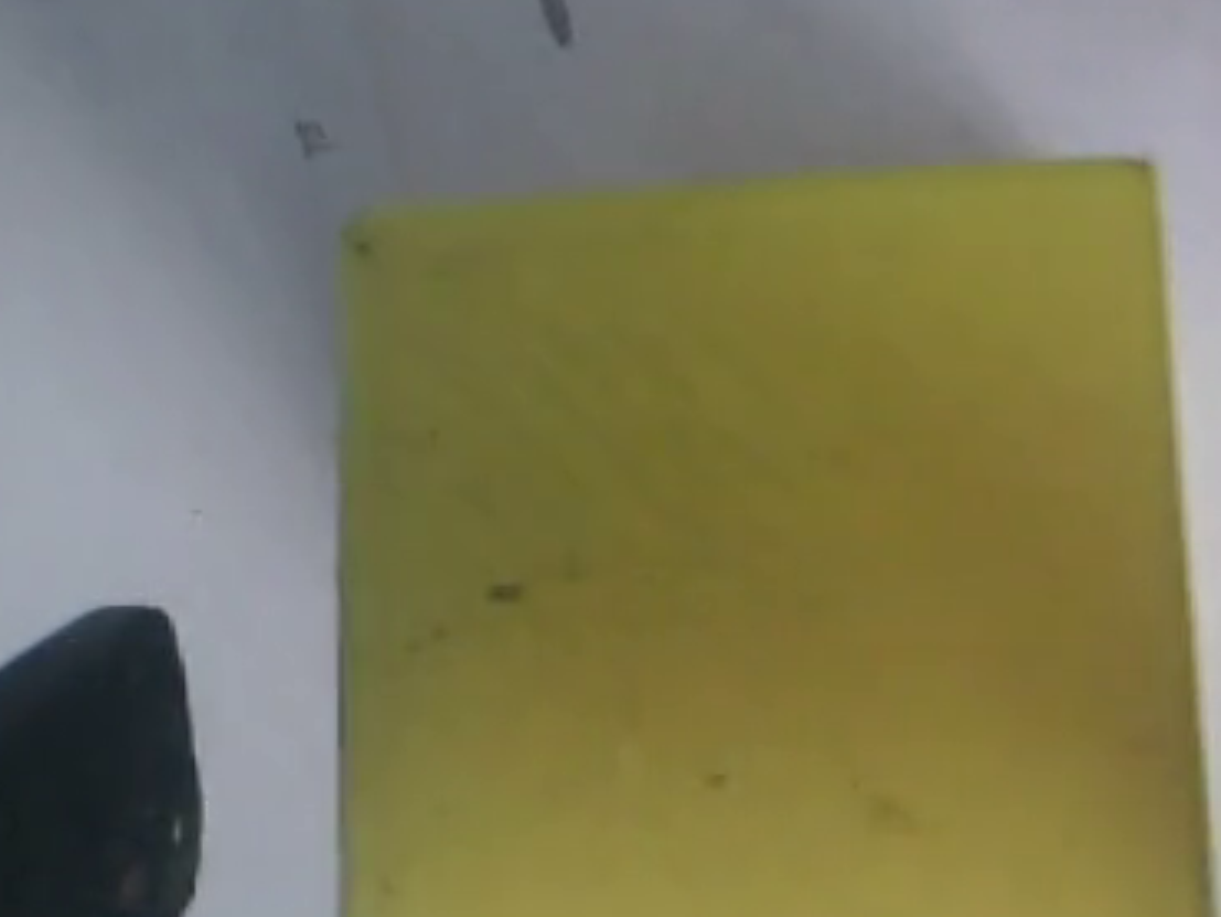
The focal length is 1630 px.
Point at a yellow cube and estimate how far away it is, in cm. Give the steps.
Location: (772, 746)
Endpoints: (346, 629), (1189, 623)
Size in pixels = √((1189 - 346)² + (629 - 623)²) = 843 px
Physical size ≈ 5.9 cm
Distance from the camera = focal length × physical size / size in pixels = 1630 × 5.9 / 843 = 11.4 cm
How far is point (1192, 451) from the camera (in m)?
0.166
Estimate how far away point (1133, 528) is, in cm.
10.8
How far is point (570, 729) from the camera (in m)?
0.113
